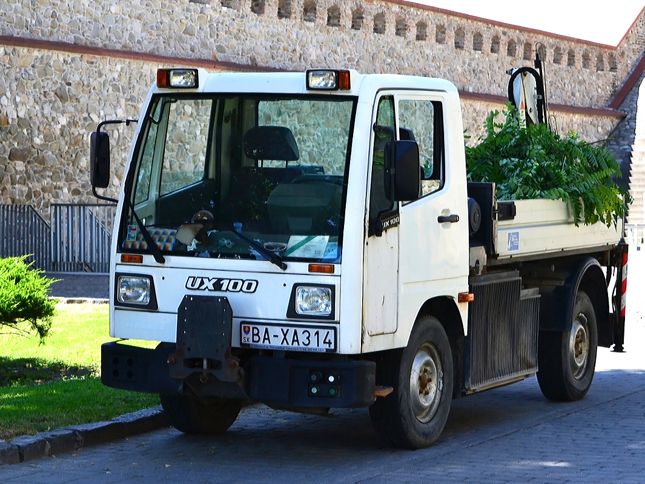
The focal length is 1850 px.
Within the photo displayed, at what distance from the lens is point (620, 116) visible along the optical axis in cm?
7106

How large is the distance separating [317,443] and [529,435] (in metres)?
1.55

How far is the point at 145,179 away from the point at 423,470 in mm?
2520

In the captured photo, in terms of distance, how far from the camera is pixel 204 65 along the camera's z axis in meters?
42.6

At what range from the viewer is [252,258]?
35.5 feet

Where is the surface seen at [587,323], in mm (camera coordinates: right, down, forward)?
(2272, 700, 15852)

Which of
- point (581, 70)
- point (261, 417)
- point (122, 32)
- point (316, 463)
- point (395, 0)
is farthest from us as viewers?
point (581, 70)

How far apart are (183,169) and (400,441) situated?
219 centimetres

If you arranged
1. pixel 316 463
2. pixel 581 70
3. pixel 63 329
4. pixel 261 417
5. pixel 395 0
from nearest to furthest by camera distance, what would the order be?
pixel 316 463 → pixel 261 417 → pixel 63 329 → pixel 395 0 → pixel 581 70

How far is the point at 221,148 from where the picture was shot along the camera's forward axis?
459 inches

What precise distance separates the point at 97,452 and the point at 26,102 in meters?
25.8

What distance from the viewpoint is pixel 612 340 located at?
1664 centimetres

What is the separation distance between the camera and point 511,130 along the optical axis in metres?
16.0

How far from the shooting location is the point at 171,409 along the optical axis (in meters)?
12.5

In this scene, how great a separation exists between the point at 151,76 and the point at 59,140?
4.11 metres

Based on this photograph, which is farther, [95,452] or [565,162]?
[565,162]

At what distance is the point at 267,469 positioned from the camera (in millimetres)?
11131

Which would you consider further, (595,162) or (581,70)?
(581,70)

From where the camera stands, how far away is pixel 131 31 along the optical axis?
41556 mm

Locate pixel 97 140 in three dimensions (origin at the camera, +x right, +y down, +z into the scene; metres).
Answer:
(-1.40, -0.63, 11.51)

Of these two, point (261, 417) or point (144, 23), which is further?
point (144, 23)

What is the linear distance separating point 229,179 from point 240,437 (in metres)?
2.18

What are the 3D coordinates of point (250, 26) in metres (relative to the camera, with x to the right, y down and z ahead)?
(-1.81, -5.39, 46.44)
